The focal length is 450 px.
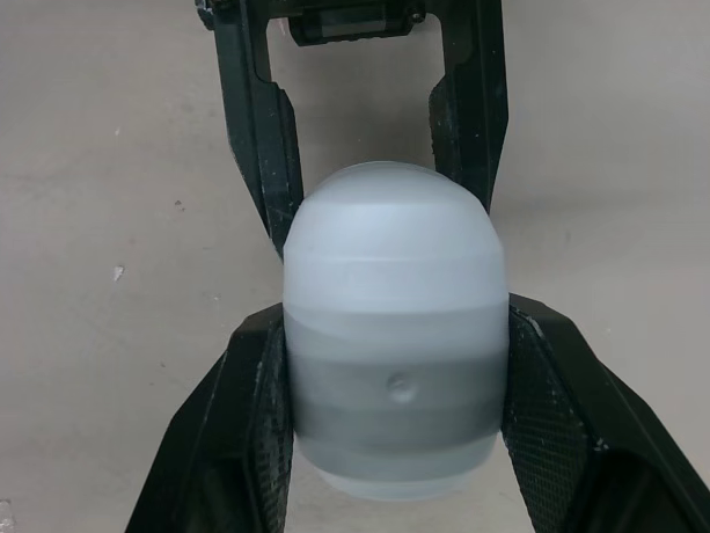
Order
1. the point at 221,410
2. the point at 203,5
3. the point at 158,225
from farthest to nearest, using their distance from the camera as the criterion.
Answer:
the point at 158,225, the point at 203,5, the point at 221,410

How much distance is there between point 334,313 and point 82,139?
0.151m

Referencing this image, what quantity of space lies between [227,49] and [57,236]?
0.114 metres

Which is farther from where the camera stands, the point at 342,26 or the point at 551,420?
the point at 342,26

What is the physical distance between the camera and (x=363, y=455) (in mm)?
76

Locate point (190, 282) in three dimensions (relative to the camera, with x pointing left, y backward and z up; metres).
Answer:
(0.066, -0.183, -0.006)

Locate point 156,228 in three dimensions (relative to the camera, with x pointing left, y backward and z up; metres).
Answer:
(0.078, -0.179, 0.015)

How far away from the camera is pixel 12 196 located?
17.2 cm

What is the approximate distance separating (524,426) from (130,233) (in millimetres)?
161

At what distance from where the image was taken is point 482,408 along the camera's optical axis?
7.8cm

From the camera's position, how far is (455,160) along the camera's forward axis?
0.115m

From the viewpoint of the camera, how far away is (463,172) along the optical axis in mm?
115

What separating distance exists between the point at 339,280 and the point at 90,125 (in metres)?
0.149

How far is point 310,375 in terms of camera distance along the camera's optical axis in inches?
3.04

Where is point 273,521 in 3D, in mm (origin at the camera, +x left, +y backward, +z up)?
(12, -67, -38)

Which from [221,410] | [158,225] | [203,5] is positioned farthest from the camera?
[158,225]

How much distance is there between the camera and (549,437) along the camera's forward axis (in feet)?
0.219

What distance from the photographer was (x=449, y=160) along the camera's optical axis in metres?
0.119

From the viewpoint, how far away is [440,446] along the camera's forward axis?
76 millimetres

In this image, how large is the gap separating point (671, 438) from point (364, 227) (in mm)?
53

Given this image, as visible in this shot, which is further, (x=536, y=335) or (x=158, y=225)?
(x=158, y=225)

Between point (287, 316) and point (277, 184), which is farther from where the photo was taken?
point (277, 184)

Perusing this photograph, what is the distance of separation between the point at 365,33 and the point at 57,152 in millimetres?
126
